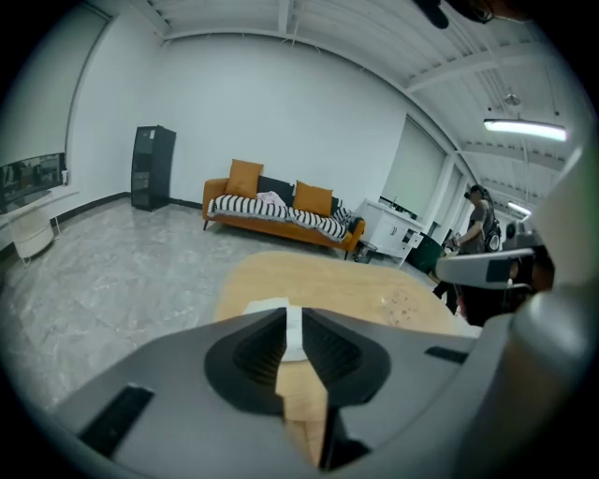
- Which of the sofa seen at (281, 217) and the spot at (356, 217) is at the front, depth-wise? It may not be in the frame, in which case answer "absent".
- the sofa seen at (281, 217)
